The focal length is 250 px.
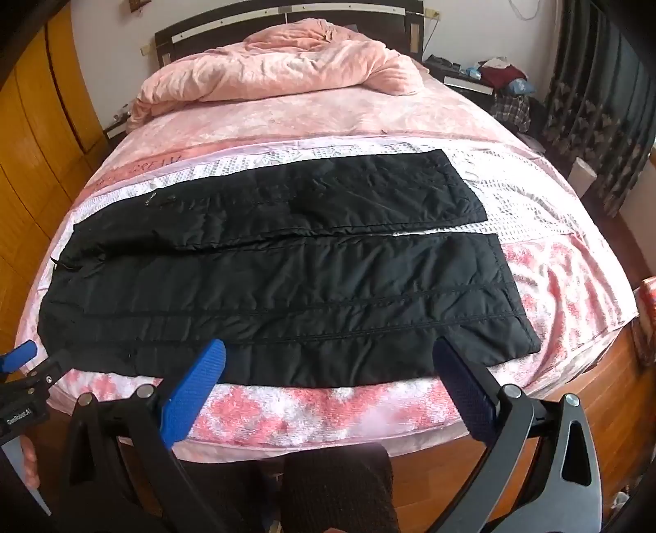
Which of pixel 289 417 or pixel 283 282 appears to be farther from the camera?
pixel 283 282

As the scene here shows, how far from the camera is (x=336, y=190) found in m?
0.40

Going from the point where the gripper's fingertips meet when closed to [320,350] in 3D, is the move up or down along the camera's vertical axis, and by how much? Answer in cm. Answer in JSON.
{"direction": "down", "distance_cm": 5.0}

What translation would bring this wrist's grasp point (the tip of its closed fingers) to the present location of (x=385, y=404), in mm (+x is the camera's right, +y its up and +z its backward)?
(55, -99, -95)

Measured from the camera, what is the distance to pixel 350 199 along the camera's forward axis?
0.39 metres

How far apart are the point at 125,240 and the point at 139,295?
114 mm

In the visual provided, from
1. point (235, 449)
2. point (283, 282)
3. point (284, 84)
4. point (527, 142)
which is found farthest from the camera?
point (527, 142)

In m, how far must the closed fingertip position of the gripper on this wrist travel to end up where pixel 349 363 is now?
0.14

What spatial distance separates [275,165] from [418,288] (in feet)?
1.16

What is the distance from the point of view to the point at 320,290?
0.30 metres

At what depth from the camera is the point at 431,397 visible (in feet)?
0.74

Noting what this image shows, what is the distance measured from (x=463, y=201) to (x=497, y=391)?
39.2cm

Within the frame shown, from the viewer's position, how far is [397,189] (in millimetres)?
404

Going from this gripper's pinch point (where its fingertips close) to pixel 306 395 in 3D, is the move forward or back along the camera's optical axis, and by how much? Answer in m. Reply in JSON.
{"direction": "forward", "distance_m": 0.111}

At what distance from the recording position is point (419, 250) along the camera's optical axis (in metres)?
0.33

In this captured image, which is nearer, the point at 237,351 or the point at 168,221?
the point at 237,351

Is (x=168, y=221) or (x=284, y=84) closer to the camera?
(x=168, y=221)

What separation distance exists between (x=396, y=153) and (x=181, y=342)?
0.53m

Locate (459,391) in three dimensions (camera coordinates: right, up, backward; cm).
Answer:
(5.2, -4.8, -8.3)

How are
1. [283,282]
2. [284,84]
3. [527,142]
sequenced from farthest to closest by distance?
[527,142] > [284,84] > [283,282]

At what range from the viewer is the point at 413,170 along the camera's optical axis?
43.1 cm

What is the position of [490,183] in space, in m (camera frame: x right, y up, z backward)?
(0.342, 0.185, -0.438)

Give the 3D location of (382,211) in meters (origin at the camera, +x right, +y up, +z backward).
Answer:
(0.080, 0.089, -0.371)

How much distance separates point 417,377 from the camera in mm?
236

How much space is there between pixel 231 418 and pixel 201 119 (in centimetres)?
94.6

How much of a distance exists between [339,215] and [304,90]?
28.30 inches

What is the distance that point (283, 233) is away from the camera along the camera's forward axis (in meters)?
0.35
